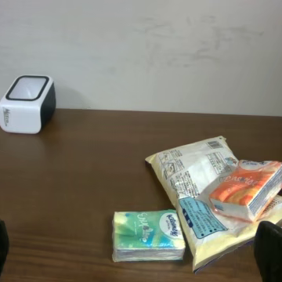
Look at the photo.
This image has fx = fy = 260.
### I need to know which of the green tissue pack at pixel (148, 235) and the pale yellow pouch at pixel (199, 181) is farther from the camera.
The pale yellow pouch sits farther back.

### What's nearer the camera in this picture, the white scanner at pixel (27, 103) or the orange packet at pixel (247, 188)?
The orange packet.

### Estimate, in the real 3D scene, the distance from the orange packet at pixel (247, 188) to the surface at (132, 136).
28.9 centimeters or so.

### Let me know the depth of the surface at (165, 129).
Estimated at 55.0 centimeters.

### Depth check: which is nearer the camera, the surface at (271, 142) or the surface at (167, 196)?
The surface at (167, 196) is nearer.

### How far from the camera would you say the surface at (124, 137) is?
Depth: 51.3 centimeters.

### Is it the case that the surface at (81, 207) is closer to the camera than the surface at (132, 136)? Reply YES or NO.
YES

